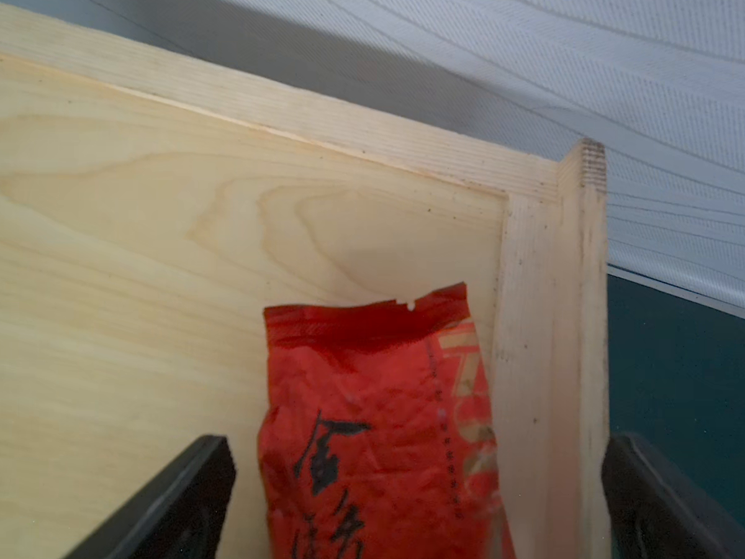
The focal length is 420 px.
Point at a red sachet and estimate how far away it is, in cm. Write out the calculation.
Pixel: (378, 440)
Edges: (262, 477), (495, 442)
Apparent size = √((495 - 262)² + (477 - 442)²) = 236 px
Real size ≈ 5.1 cm
Distance = focal length × real size / apparent size = 420 × 5.1 / 236 = 9.1 cm
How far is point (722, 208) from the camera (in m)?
0.32
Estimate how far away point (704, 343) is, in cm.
39.6
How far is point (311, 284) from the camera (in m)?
0.13
